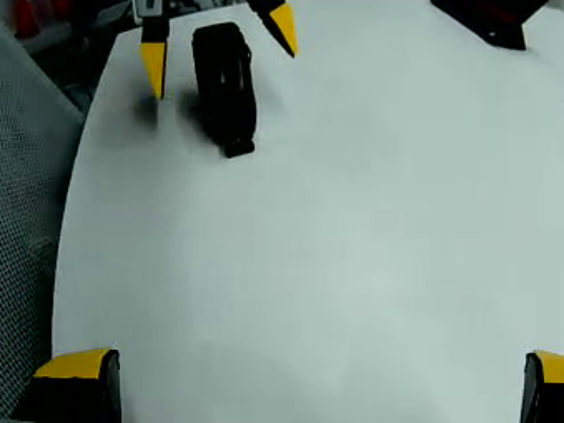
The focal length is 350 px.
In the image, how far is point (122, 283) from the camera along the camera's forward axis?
8.23 inches

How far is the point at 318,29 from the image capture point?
440mm

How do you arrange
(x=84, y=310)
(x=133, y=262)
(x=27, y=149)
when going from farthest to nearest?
(x=27, y=149) → (x=133, y=262) → (x=84, y=310)

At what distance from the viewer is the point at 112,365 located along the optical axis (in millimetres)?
102

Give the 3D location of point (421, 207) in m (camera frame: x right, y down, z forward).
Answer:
(0.099, -0.002, 0.236)

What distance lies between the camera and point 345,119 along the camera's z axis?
0.998 ft

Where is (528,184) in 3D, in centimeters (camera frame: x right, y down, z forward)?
(20.7, -1.9, 24.4)

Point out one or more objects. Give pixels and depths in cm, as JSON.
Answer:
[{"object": "tape measure", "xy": [227, 85], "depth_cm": 26.0}]

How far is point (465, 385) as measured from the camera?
156mm

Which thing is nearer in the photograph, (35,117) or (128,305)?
(128,305)

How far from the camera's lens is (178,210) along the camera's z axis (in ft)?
0.807

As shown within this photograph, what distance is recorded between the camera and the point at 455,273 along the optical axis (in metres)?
0.201

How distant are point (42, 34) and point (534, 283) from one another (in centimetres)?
143.0

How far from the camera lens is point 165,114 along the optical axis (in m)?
0.324

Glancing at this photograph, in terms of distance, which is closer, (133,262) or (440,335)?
(440,335)

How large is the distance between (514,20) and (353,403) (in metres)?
0.549

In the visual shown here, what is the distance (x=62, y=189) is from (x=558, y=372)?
37.2cm

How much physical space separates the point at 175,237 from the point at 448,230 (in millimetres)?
185
